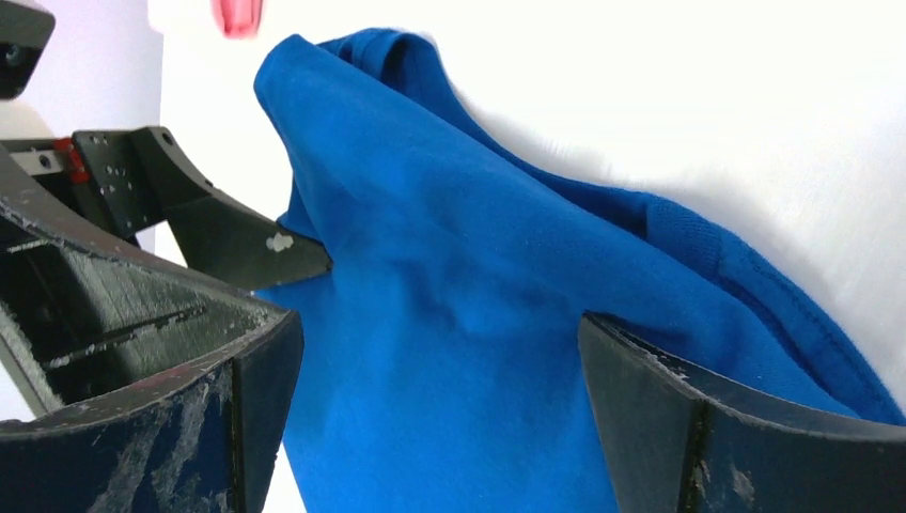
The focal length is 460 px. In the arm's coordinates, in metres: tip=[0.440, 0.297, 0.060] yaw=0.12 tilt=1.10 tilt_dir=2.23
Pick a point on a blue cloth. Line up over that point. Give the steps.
Blue cloth: pixel (449, 322)
Going straight down, the gripper lands at: (486, 317)
Error right in the image: about -0.019 m
Error up in the image: about -0.004 m
Image right, in the arm's axes = (cos(yaw), sin(yaw)) = (cos(0.12), sin(0.12)) = (0.993, 0.120)
Image up, in the arm's axes = (-sin(yaw), cos(yaw)) = (-0.120, 0.993)
Move = error right * image right + error up * image up = -0.019 * (0.993, 0.120) + (-0.004) * (-0.120, 0.993) = (-0.018, -0.006) m
Target = tip + move = (0.440, 0.297) + (-0.018, -0.006) = (0.422, 0.291) m
Length of the move = sqrt((-0.018)^2 + (-0.006)^2) = 0.019 m
Lined up already (within 0.02 m)? 0.019 < 0.02, so yes
